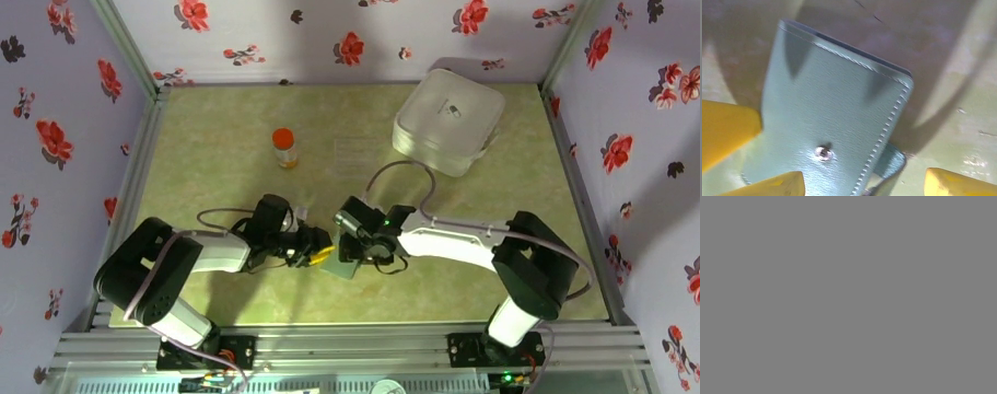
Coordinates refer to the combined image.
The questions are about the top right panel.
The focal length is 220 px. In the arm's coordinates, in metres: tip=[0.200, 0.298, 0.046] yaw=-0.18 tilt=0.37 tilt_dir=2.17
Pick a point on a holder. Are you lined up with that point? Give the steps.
Holder: at (831, 118)
Spot straight below the gripper: (871, 165)
Gap right in the image ≈ -0.019 m
Gap up in the image ≈ 0.024 m
Image right, in the arm's axes = (cos(yaw), sin(yaw)) = (cos(-0.18), sin(-0.18)) = (0.984, -0.179)
Image up, in the arm's axes = (-sin(yaw), cos(yaw)) = (0.179, 0.984)
Move = gap right * image right + gap up * image up = -0.019 * (0.984, -0.179) + 0.024 * (0.179, 0.984) = (-0.014, 0.027) m
Target = tip + move = (0.200, 0.298) + (-0.014, 0.027) = (0.186, 0.325) m
Length of the move = sqrt((-0.014)^2 + 0.027^2) = 0.030 m
Lined up (within 0.02 m)? 0.030 >= 0.02, so no
